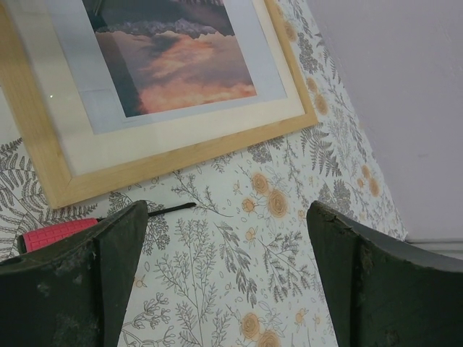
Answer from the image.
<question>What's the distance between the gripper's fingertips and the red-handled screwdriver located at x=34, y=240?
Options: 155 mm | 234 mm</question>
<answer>155 mm</answer>
